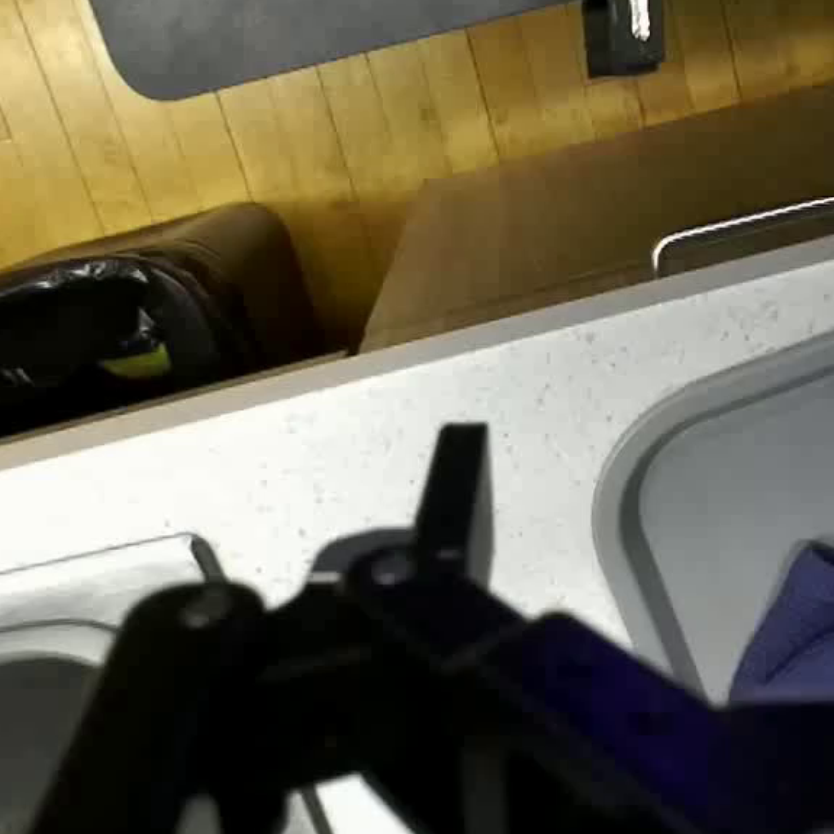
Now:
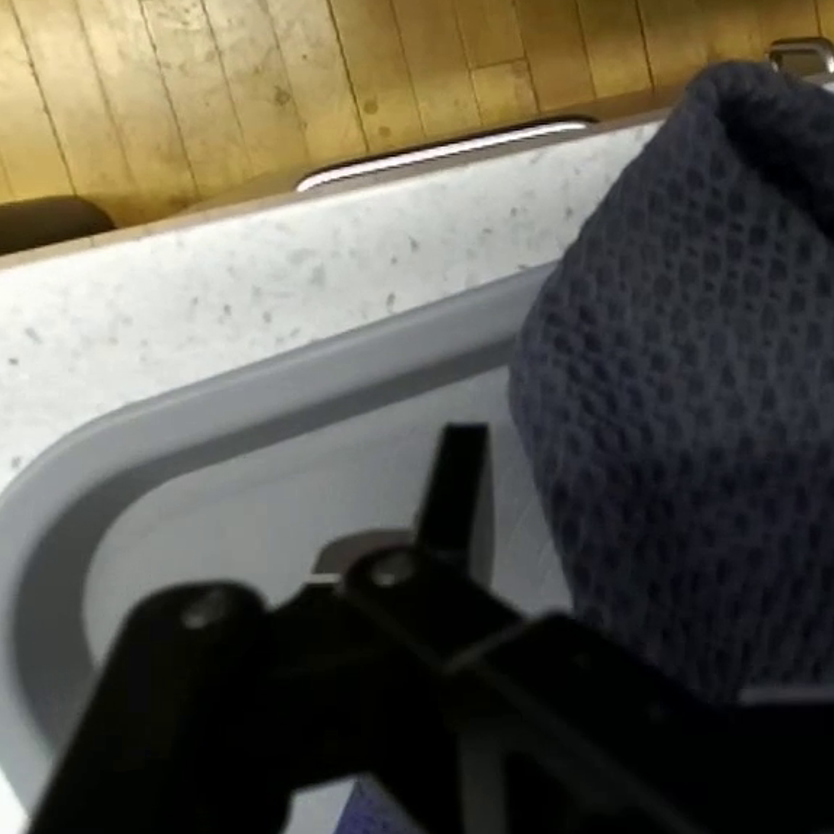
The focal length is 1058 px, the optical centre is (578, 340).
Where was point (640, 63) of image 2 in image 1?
[729, 76]
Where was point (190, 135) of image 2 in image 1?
[349, 148]
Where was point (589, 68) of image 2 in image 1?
[686, 81]
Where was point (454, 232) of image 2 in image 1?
out of view
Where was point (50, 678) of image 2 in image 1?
[629, 532]
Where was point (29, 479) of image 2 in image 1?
[642, 425]
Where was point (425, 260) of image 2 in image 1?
[831, 304]
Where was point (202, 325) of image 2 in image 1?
[713, 342]
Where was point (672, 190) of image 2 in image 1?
out of view
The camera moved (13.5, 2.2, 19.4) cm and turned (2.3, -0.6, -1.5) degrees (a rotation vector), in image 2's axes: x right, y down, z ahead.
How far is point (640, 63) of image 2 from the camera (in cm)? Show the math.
In image 1: (729, 76)
Lens distortion: small
Corrected for the turn = (729, 76) rotated by (-2.3, 0.6, 1.5) degrees = (745, 124)
Shift in x = 745 − 640 = 105 px
Pixels from centre = 745 − 578 = 167 px
Depth = (focal length × move right − pixels from centre × move ahead) / shift = (1058 × 13.5 − 167 × 19.4) / 105 = (14283 − 3239.8) / 105 = 11043.2 / 105 = 105.2 cm
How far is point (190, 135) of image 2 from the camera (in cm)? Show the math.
In image 1: (349, 148)
Lens distortion: small
Corrected for the turn = (349, 148) rotated by (-2.3, 0.6, 1.5) degrees = (367, 186)
Shift in x = 367 − 190 = 177 px
Pixels from centre = 367 − 578 = -211 px
Depth = (focal length × move right − pixels from centre × move ahead) / shift = (1058 × 13.5 − (-211) × 19.4) / 177 = (14283 − (-4093.4)) / 177 = 18376.4 / 177 = 103.8 cm
